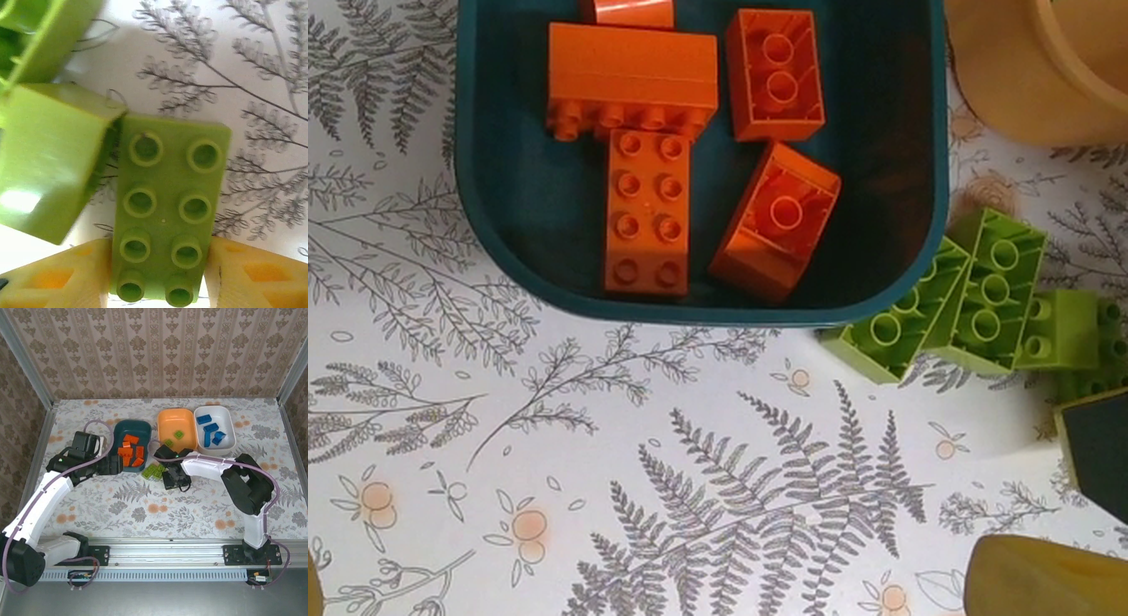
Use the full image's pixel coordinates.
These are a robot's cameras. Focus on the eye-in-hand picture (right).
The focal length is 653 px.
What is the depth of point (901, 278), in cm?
21.4
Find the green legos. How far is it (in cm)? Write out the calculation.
Position in the image: (975, 304)
Edges: (965, 367), (1003, 213)
Apparent size = √((1003 - 965)² + (367 - 213)²) = 159 px
Real size ≈ 6.7 cm
Depth = focal length · real size / apparent size = 653 · 6.7 / 159 = 27.5 cm
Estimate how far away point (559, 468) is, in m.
0.254
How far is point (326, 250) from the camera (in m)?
0.248
